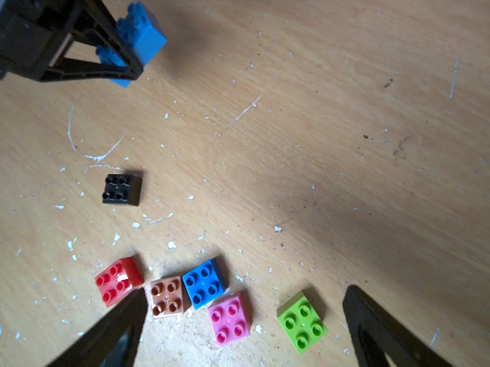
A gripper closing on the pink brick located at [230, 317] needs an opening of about 0.034 meters.
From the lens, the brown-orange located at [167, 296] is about 0.198 meters away.
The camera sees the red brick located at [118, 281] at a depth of 0.207 meters.
